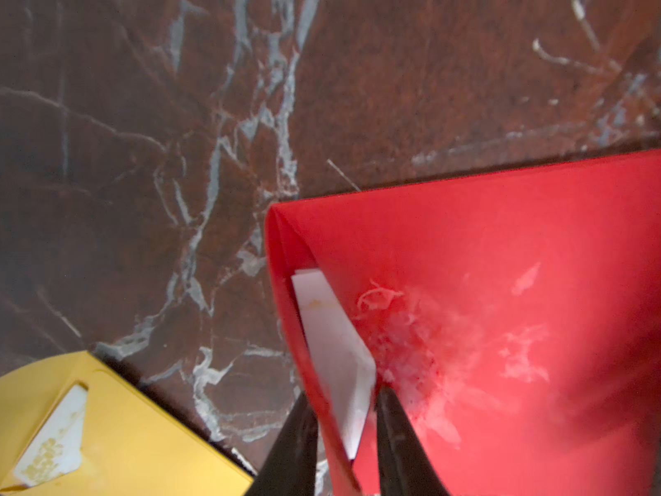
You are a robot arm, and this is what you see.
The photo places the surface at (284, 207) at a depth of 3.2 in.
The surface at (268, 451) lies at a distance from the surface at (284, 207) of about 3.7 in.
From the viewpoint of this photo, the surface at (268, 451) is 4.5 in away.
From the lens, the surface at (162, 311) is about 4.0 in away.
